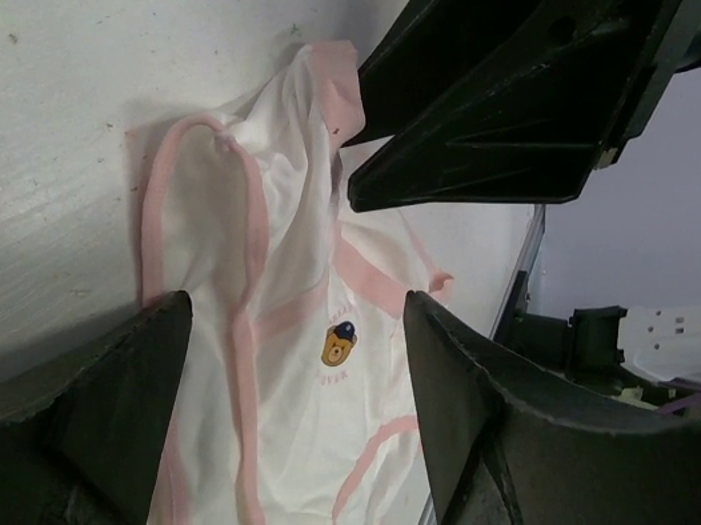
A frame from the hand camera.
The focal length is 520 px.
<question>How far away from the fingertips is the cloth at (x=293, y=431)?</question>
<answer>Around 9.1 cm</answer>
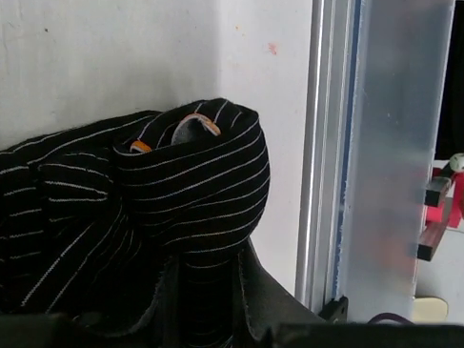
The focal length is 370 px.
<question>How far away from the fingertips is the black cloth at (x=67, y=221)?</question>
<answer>Around 6.2 cm</answer>
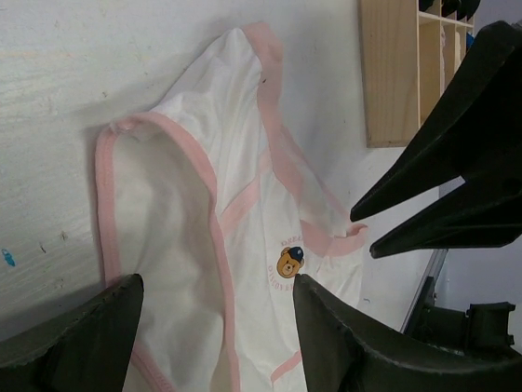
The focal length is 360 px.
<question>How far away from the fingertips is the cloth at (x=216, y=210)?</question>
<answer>Around 4.2 cm</answer>
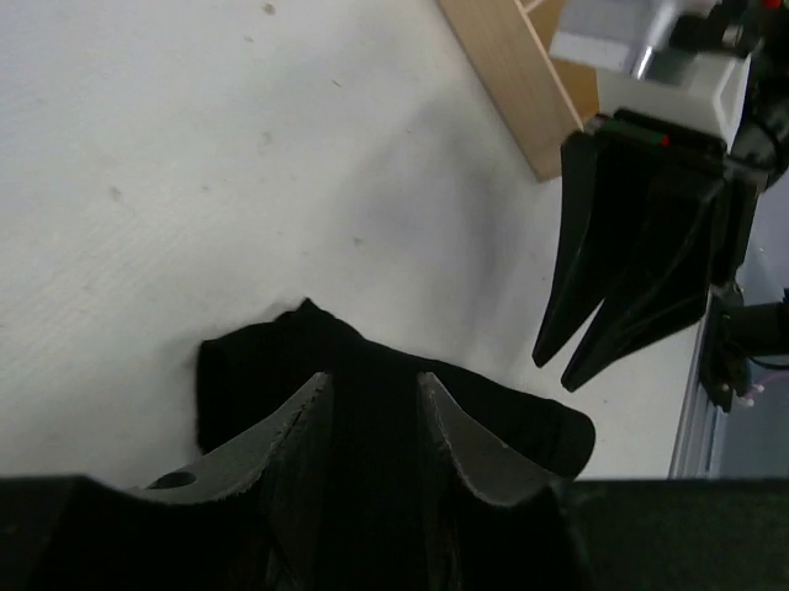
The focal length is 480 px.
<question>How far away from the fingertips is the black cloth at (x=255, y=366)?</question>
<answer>Around 7.9 cm</answer>
